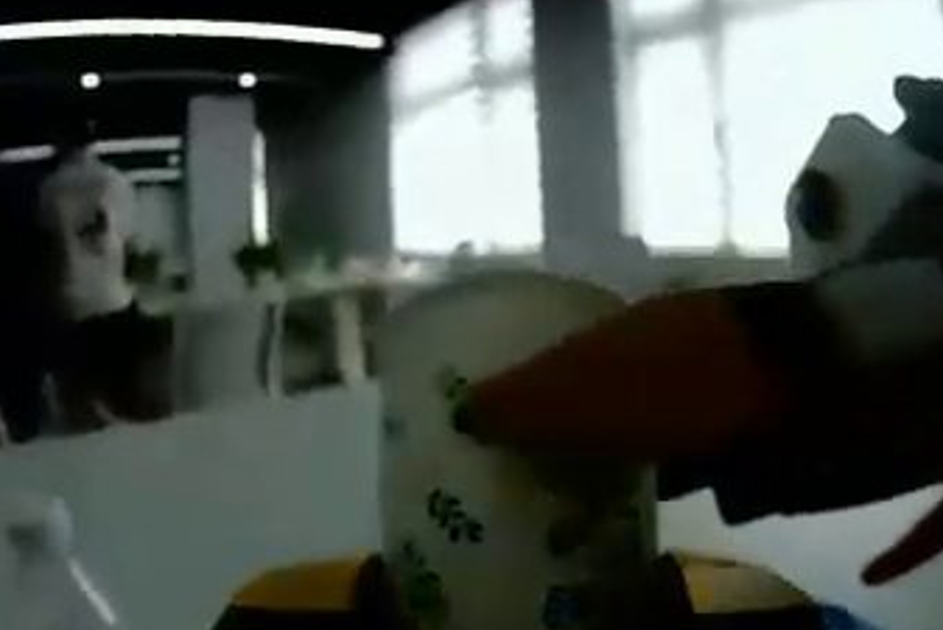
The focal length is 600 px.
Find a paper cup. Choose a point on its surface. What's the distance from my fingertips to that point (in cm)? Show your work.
Where the fingertips would meet: at (502, 536), depth ≈ 12.4 cm
Paper cup: at (519, 558), depth ≈ 9.6 cm
Forward = object depth − fingertip depth = 9.6 − 12.4 = -2.8 cm
Right of the fingertips ≈ 0.3 cm
Down from the fingertips ≈ -0.7 cm
Straight-line distance = √(forward² + right² + down²) = √((-2.8)² + 0.3² + (-0.7)²) = 2.9 cm
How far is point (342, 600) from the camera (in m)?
0.090
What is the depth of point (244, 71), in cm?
475.4
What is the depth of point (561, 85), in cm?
323.4
